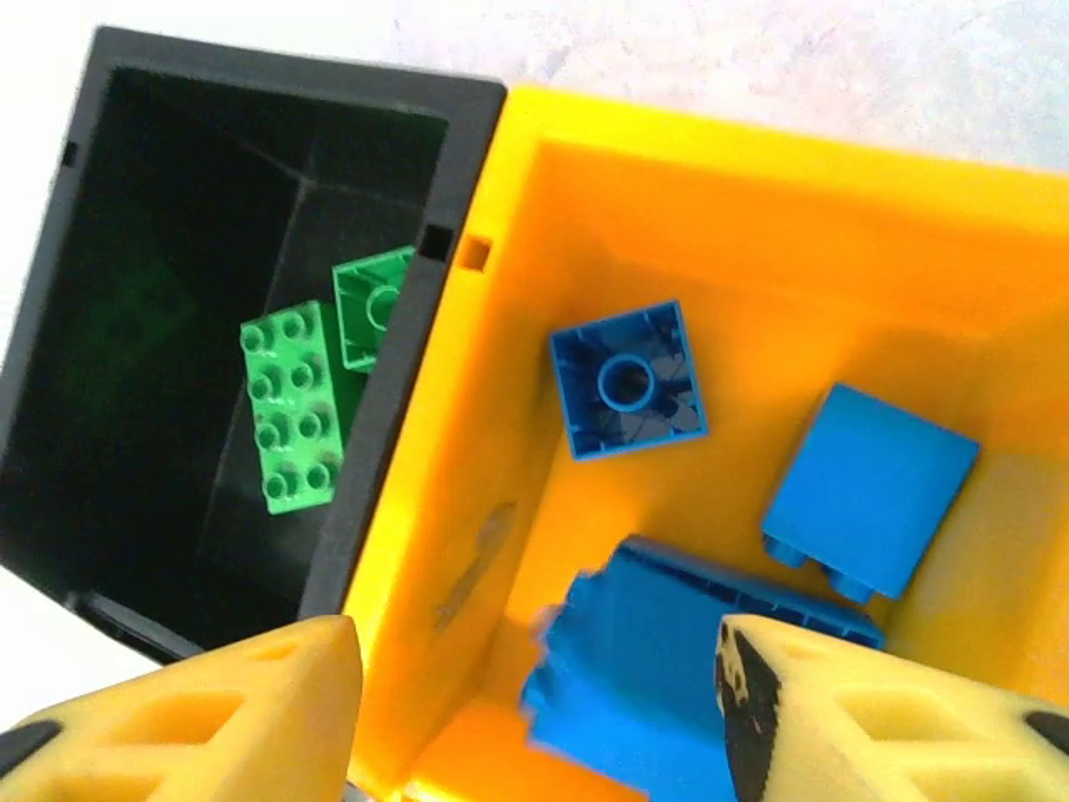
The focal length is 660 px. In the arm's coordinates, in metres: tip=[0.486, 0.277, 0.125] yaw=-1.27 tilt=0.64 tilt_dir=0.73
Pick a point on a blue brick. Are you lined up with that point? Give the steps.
Blue brick: at (622, 692)
Going straight down, the gripper lands at: (613, 585)
Gap right in the image ≈ 0.005 m
Gap up in the image ≈ -0.019 m
Image right, in the arm's axes = (cos(yaw), sin(yaw)) = (cos(-1.27), sin(-1.27)) = (0.296, -0.955)
Image up, in the arm's axes = (-sin(yaw), cos(yaw)) = (0.955, 0.296)
Move = gap right · image right + gap up · image up = 0.005 · (0.296, -0.955) + (-0.019) · (0.955, 0.296) = (-0.017, -0.010) m
New position = tip + move = (0.486, 0.277) + (-0.017, -0.010) = (0.469, 0.267) m
Distance to move = √((-0.017)² + (-0.010)²) = 0.01972 m
Lined up (within 0.02 m)? 0.01972 < 0.02, so yes
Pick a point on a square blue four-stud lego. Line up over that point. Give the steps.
Square blue four-stud lego: at (866, 493)
Going straight down, the gripper lands at: (613, 585)
Gap right in the image ≈ 0.055 m
Gap up in the image ≈ 0.020 m
Image right, in the arm's axes = (cos(yaw), sin(yaw)) = (cos(-1.27), sin(-1.27)) = (0.296, -0.955)
Image up, in the arm's axes = (-sin(yaw), cos(yaw)) = (0.955, 0.296)
Move = gap right · image right + gap up · image up = 0.055 · (0.296, -0.955) + 0.020 · (0.955, 0.296) = (0.035, -0.047) m
New position = tip + move = (0.486, 0.277) + (0.035, -0.047) = (0.521, 0.230) m
Distance to move = √(0.035² + (-0.047)²) = 0.059 m
Lined up before the move (within 0.02 m)? 0.059 ≥ 0.02, so no
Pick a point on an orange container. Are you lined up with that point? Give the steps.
Orange container: at (896, 276)
Going straight down, the gripper lands at: (613, 585)
Gap right in the image ≈ 0.062 m
Gap up in the image ≈ 0.066 m
Image right, in the arm's axes = (cos(yaw), sin(yaw)) = (cos(-1.27), sin(-1.27)) = (0.296, -0.955)
Image up, in the arm's axes = (-sin(yaw), cos(yaw)) = (0.955, 0.296)
Move = gap right · image right + gap up · image up = 0.062 · (0.296, -0.955) + 0.066 · (0.955, 0.296) = (0.081, -0.040) m
New position = tip + move = (0.486, 0.277) + (0.081, -0.040) = (0.567, 0.237) m
Distance to move = √(0.081² + (-0.040)²) = 0.090 m
Lined up (within 0.02 m)? 0.090 ≥ 0.02, so no
